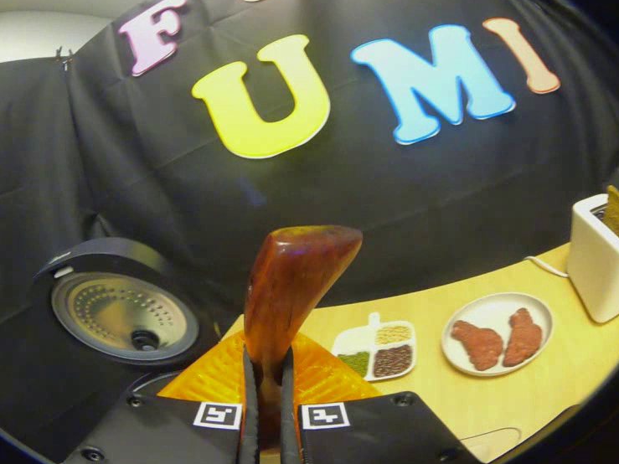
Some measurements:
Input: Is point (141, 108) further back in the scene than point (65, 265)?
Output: Yes.
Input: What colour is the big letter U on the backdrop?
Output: The letter U is yellow.
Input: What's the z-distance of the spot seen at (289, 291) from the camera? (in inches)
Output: 3.3
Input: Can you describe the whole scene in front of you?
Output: A glossy brown handle-like object stands between my gripper's fingers, in front of a black cloth backdrop with large colourful letters on it. On a light wooden table there is a divided white dish with different fillings, a white plate with two reddish-brown pieces that look like meat, and a white toaster at the right. A dark appliance with its lid open is on the left.
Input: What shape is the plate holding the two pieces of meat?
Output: Oval, with rounded edges
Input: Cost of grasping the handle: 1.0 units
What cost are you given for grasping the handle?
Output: The cost given for grasping the handle is 1.0 units.
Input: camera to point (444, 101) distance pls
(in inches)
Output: 20.8
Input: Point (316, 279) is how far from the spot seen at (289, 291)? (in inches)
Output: 0.4
